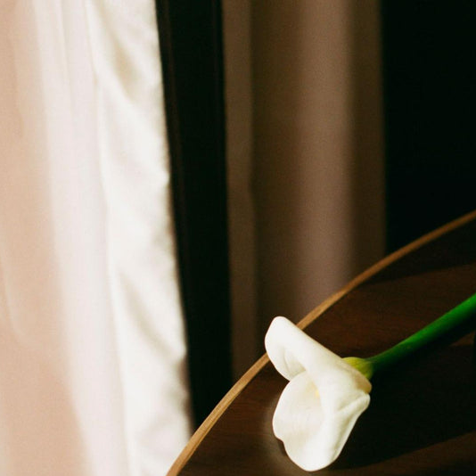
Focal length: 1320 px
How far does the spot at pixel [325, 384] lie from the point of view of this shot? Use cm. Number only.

66.5

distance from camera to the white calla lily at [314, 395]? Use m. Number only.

0.678

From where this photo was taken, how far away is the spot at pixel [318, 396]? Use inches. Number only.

26.7

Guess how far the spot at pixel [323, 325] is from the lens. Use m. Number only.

0.778

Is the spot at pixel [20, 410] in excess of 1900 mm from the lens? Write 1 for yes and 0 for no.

0

